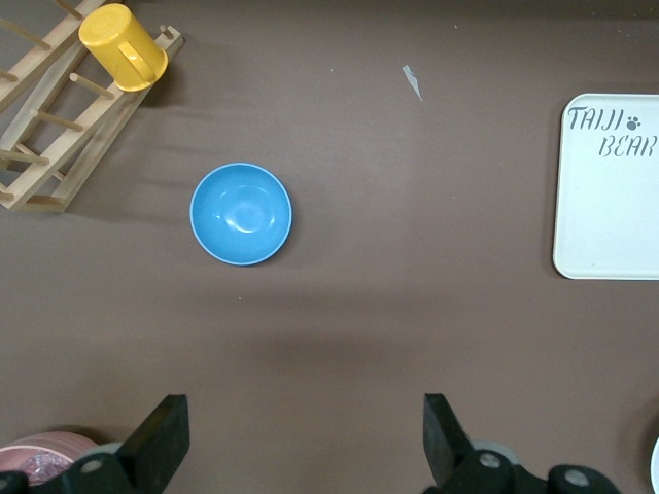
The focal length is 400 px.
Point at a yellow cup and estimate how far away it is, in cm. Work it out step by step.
Location: (110, 33)
Edges: (102, 64), (144, 29)
Size in pixels = sqrt((144 - 102)^2 + (64 - 29)^2) = 55 px
Actual size ≈ 6.5 cm
Distance from the camera = focal length * actual size / size in pixels = 400 * 6.5 / 55 = 47.3 cm
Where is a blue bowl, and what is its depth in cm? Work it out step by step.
Location: (241, 211)
Edges: (204, 178), (277, 250)
Size in pixels = sqrt((277 - 204)^2 + (250 - 178)^2) = 103 px
Actual size ≈ 13.7 cm
Distance from the camera = focal length * actual size / size in pixels = 400 * 13.7 / 103 = 53.2 cm
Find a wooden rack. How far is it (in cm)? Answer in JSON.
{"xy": [51, 62], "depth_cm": 51.6}
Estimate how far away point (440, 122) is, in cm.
56.7
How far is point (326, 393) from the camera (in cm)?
60.2
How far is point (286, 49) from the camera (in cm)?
55.7
